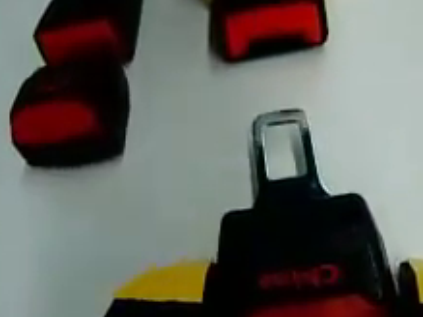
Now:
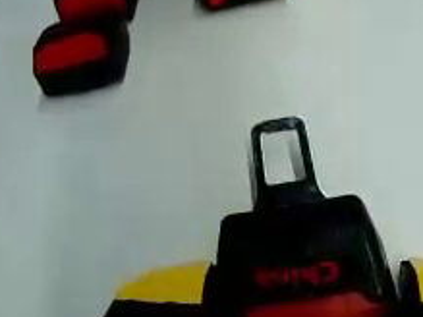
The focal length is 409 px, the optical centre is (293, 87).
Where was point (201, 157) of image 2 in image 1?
hidden
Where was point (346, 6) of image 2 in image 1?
[397, 54]
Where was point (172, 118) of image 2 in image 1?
[188, 210]
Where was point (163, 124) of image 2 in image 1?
[177, 218]
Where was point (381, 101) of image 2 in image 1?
out of view
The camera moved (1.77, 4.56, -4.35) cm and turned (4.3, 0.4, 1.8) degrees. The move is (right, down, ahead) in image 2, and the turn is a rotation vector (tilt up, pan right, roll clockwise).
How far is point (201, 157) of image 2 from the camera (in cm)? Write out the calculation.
Same point in image 1: hidden, so can't triangulate
Depth ≈ 17.3 cm
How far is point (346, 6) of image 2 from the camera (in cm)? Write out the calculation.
Same point in image 1: (397, 54)
Lens distortion: small
With the camera's turn undone = (397, 54) rotated by (-4.3, -0.4, -1.8) degrees = (393, 82)
Shift in y = 82 - 6 = 76 px
Pixels from centre = 82 - 87 = -5 px
Depth = (focal length × move down - pixels from centre × move ahead) / shift = (409 × 4.56 - (-5) × (-4.35)) / 76 = (1865.04 - 21.75) / 76 = 1843.29 / 76 = 24.3 cm
